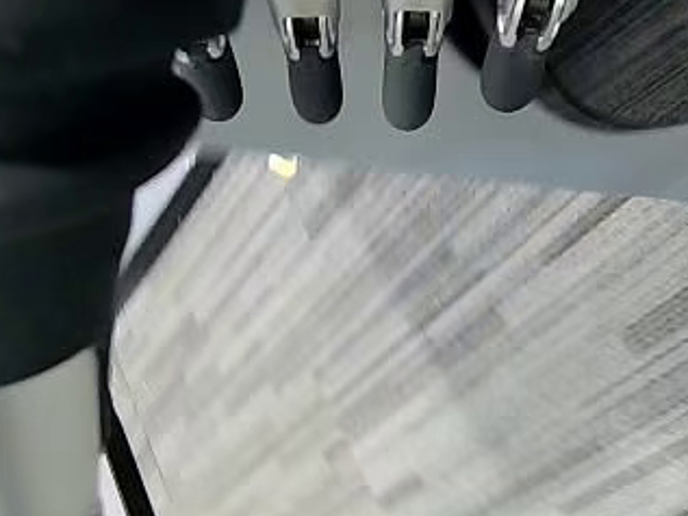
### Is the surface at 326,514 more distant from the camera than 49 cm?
Yes.

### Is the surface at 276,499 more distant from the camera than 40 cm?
Yes.

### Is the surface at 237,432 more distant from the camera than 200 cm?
No.

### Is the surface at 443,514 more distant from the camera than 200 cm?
No.

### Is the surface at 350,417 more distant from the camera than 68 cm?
Yes.

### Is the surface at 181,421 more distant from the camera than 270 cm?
No.

